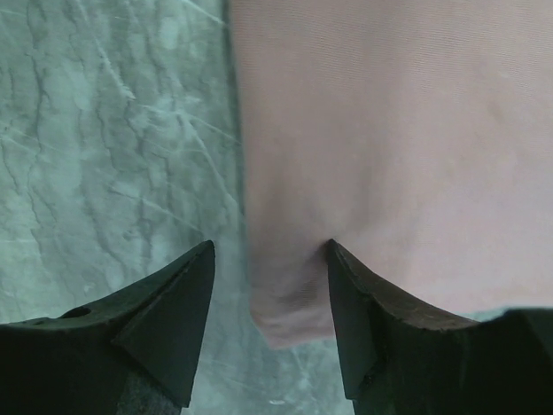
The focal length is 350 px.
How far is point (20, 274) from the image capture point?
0.15 m

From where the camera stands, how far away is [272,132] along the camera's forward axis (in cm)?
14.0

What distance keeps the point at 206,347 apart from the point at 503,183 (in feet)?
0.55

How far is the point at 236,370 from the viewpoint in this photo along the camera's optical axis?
0.19m

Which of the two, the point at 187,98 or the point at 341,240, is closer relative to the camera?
the point at 187,98

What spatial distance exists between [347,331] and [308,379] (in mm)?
119

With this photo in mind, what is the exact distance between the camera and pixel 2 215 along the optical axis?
137mm

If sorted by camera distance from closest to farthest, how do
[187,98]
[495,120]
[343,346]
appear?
[343,346] → [187,98] → [495,120]

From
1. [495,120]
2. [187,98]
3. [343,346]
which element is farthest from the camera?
[495,120]

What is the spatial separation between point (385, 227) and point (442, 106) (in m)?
0.06

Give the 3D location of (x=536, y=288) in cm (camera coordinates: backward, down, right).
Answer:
(-19.4, 4.6, 14.8)

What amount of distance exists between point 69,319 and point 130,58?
0.09 m

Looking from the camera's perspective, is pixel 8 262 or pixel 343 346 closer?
pixel 343 346

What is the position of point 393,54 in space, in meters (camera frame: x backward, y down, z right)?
(-0.134, -0.060, 0.046)

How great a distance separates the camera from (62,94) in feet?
0.40

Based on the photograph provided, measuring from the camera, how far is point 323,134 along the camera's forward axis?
0.14 meters

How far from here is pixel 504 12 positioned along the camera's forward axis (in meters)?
0.13

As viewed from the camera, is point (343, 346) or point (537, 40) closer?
point (343, 346)

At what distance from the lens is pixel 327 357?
0.643 feet

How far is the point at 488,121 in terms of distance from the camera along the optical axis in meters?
0.15

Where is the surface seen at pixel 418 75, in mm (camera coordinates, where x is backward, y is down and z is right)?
(-139, -53, 58)

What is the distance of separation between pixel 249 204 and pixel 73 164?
7.0 centimetres

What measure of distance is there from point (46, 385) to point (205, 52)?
11.0 cm
